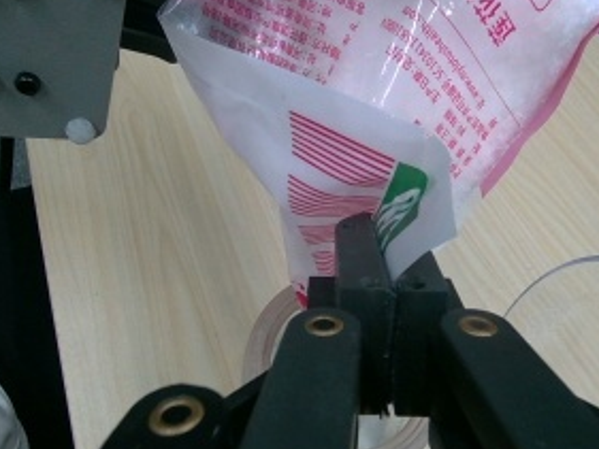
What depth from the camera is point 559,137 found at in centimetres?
40.6

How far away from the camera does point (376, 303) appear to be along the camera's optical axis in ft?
0.260

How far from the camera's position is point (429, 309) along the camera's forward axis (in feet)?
0.262

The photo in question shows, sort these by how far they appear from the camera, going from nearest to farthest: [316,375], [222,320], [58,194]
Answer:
1. [316,375]
2. [222,320]
3. [58,194]

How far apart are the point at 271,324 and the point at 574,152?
35.1 centimetres

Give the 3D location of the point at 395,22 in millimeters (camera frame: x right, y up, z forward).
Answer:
(24, 50, 113)

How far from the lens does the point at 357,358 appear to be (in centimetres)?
6.5

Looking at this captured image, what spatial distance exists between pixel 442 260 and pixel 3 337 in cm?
30.2

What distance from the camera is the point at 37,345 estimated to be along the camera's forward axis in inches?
12.94

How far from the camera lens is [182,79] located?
14.79 inches

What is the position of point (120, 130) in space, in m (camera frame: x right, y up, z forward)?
(-0.127, 0.067, 0.340)

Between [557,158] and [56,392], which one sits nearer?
[56,392]

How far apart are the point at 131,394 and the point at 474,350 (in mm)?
227

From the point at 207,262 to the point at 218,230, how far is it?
0.024m

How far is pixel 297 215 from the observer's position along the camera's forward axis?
13.4cm

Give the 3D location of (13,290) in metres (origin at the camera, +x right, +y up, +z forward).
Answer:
(-0.200, -0.046, 0.340)

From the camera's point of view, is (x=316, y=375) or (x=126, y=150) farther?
(x=126, y=150)

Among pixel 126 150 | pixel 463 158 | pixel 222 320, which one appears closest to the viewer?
pixel 463 158

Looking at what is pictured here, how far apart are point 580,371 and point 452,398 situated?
277 mm

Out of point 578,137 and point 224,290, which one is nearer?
point 224,290

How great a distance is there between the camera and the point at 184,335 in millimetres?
268

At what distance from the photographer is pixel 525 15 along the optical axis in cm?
11.2

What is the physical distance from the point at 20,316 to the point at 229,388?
0.175 metres
